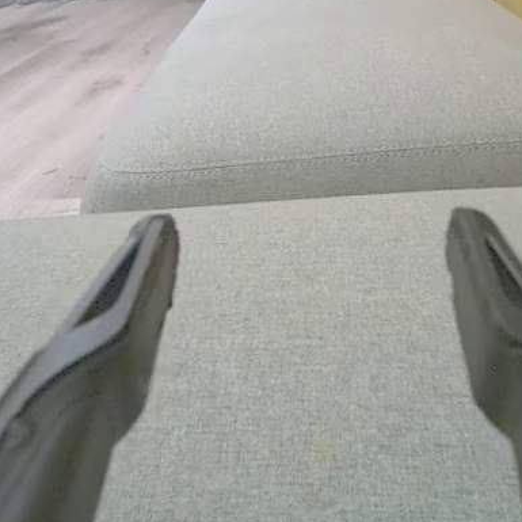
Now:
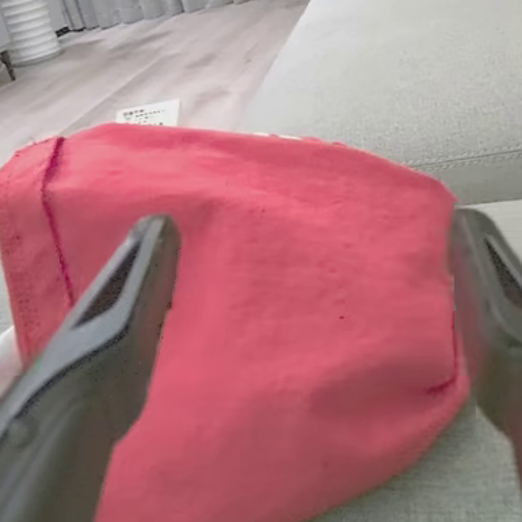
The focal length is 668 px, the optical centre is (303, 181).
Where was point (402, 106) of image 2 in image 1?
[279, 104]
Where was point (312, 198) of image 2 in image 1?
moved
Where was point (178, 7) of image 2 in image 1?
out of view
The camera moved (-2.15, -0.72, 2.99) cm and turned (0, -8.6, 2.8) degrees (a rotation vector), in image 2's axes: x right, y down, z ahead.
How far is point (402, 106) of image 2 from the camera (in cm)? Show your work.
In image 1: (279, 104)
Lens distortion: small
With the camera's turn undone = (279, 104) rotated by (0, 8.6, -2.8) degrees = (376, 102)
Shift in x = 376 - 402 = -26 px
Pixels from centre = 376 - 303 = 73 px
Depth = (focal length * move right - pixels from centre * move ahead) / shift = (668 * (-2.15) - 73 * 2.99) / (-26) = (-1436.2 - 218.27) / (-26) = -1654.47 / (-26) = 63.6 cm
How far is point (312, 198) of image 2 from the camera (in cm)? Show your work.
In image 1: it moved, so can't triangulate
Depth: about 23.5 cm
